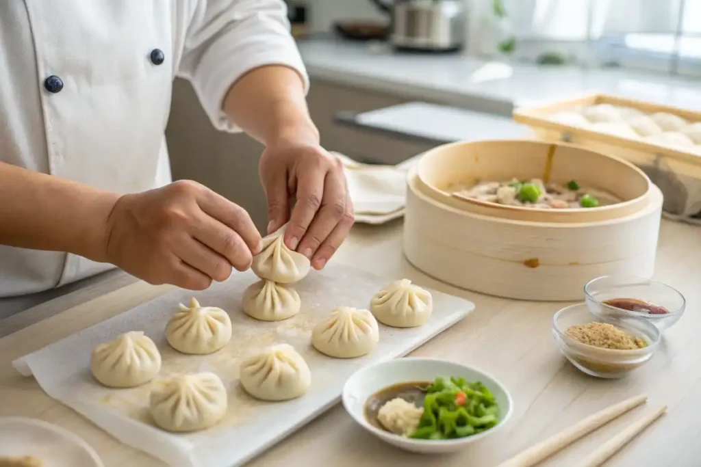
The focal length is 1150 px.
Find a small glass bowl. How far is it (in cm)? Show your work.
Pixel: (600, 355)
Opposite edges: (552, 331), (653, 352)
Size in the image = √((653 − 552)² + (352 − 331)²) = 103 px
True size ≈ 8.6 cm
Distance = focal length × true size ÷ size in the image = 1150 × 8.6 ÷ 103 = 96.0 cm
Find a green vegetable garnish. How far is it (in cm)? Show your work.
Pixel: (456, 409)
Opposite edges: (409, 435), (495, 400)
Size in the image = √((495 − 409)² + (435 − 400)²) = 93 px
True size ≈ 6.9 cm
Distance = focal length × true size ÷ size in the image = 1150 × 6.9 ÷ 93 = 85.3 cm
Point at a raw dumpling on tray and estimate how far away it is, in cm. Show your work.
Pixel: (188, 402)
Opposite edges: (150, 409), (226, 395)
Size in the image = √((226 − 150)² + (409 − 395)²) = 77 px
True size ≈ 5.9 cm
Distance = focal length × true size ÷ size in the image = 1150 × 5.9 ÷ 77 = 88.1 cm
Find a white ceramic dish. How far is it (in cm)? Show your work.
Pixel: (417, 373)
Opposite edges: (343, 390), (512, 405)
Size in the image = √((512 − 343)² + (405 − 390)²) = 170 px
True size ≈ 13.3 cm
Distance = focal length × true size ÷ size in the image = 1150 × 13.3 ÷ 170 = 90.0 cm
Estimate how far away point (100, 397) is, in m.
0.913
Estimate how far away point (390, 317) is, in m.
1.028
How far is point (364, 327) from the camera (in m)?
0.984
